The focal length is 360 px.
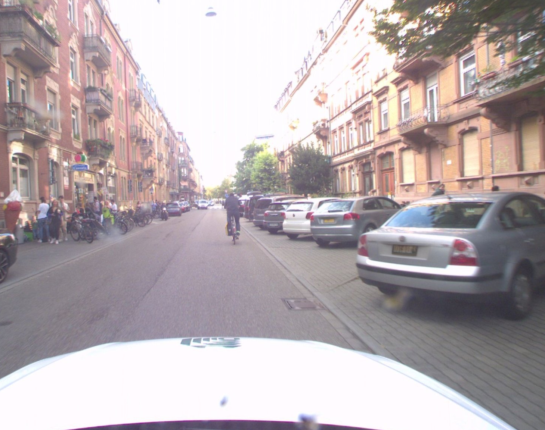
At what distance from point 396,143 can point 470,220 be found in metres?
21.5

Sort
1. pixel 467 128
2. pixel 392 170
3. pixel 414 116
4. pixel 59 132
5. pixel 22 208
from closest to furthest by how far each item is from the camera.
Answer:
1. pixel 22 208
2. pixel 59 132
3. pixel 467 128
4. pixel 414 116
5. pixel 392 170

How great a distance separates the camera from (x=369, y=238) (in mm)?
5202

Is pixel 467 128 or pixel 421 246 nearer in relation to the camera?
pixel 421 246

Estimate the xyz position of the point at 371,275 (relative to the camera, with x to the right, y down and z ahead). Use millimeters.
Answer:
(1234, 769, 5134)

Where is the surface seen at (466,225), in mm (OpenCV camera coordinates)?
(2256, 116, 4892)

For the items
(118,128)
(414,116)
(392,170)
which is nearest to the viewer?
(414,116)

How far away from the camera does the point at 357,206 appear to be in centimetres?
1023

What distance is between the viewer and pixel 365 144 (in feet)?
96.7

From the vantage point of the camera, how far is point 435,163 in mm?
21638

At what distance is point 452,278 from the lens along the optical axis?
4422 millimetres

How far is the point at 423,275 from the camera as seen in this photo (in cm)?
465

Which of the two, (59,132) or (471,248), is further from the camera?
(59,132)

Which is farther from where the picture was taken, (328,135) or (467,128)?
(328,135)

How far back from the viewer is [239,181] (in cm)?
6671

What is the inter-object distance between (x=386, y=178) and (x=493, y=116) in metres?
11.8

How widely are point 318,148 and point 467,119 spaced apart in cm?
1811

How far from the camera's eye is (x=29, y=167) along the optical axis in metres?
14.6

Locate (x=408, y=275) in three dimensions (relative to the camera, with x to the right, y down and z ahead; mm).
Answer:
(1556, 699, 4765)

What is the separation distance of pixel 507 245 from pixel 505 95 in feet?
41.0

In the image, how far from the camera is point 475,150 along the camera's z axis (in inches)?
732

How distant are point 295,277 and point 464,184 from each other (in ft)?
48.5

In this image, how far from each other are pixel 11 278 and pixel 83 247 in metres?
5.07
